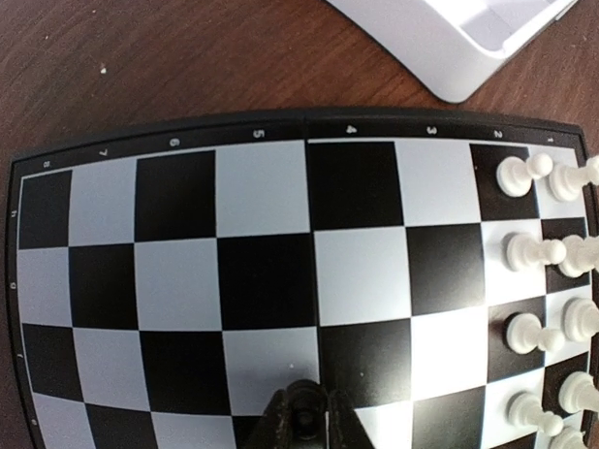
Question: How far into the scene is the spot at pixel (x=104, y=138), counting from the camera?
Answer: approximately 11.4 centimetres

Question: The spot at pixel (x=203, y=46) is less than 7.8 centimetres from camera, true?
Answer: no

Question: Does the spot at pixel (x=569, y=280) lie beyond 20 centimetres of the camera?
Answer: no

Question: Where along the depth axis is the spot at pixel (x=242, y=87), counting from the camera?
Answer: approximately 13.3 centimetres

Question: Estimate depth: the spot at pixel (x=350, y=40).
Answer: approximately 13.7 centimetres

